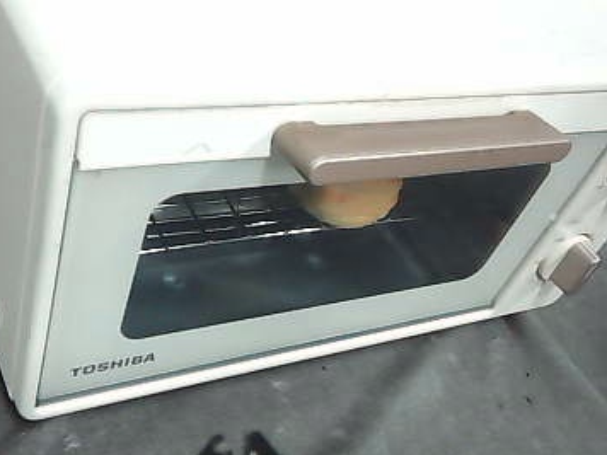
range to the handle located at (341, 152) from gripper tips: 6 inches
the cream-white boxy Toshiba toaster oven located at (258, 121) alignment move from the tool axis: 0 inches right / 1 inch up
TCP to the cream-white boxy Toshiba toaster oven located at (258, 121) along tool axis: 6 inches
